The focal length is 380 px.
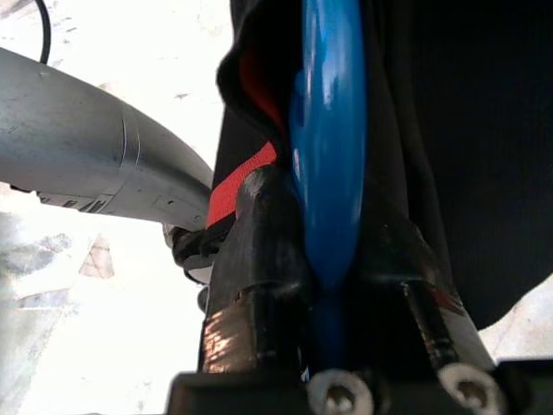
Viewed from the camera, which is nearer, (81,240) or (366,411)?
(366,411)

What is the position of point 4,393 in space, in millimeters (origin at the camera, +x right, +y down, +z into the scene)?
(-593, 406, 829)

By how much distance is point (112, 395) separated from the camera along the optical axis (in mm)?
766

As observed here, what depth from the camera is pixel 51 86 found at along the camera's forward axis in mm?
233

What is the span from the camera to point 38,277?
94.1cm

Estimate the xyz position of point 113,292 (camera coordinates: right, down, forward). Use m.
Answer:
(-0.377, 0.196, 0.875)

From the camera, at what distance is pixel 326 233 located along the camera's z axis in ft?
0.188

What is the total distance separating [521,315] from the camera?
67.1 centimetres

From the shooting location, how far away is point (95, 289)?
0.889m

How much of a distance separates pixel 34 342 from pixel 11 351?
0.059 metres

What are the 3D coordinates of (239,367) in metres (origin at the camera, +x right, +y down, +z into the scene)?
(-0.006, 0.027, 0.065)

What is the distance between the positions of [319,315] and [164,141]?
0.268 metres

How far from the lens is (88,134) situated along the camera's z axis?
244 mm

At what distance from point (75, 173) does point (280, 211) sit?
0.229m

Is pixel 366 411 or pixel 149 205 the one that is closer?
pixel 366 411

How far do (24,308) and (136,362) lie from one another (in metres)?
0.350

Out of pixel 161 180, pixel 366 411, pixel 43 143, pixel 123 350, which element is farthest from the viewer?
pixel 123 350

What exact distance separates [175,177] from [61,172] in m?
0.087

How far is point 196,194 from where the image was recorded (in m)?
0.335

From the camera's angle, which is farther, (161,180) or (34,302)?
(34,302)

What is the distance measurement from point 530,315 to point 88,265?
37.11 inches

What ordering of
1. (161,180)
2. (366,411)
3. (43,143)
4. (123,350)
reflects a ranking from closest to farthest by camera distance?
(366,411) → (43,143) → (161,180) → (123,350)

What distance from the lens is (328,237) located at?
0.058 m
